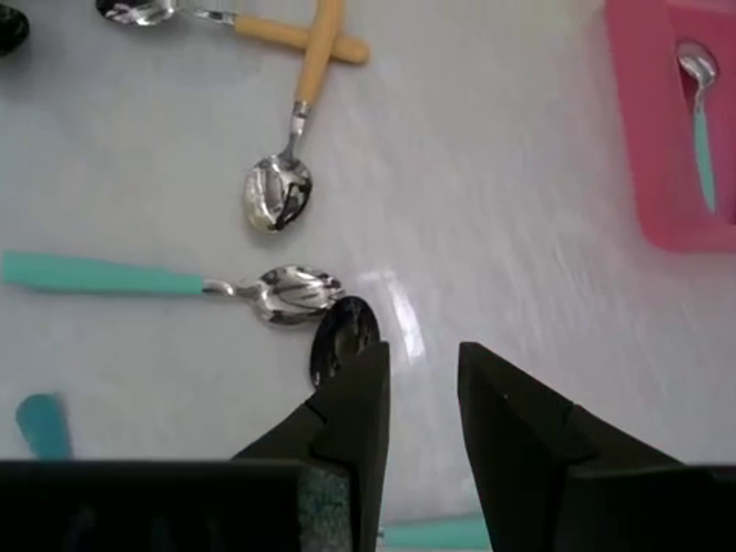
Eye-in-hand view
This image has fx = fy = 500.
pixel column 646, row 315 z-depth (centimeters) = 36
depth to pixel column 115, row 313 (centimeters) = 30
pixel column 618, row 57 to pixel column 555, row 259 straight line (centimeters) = 19
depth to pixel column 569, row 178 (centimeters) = 38
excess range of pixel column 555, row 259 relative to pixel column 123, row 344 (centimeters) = 6
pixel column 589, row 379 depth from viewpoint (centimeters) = 33
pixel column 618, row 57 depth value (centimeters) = 41
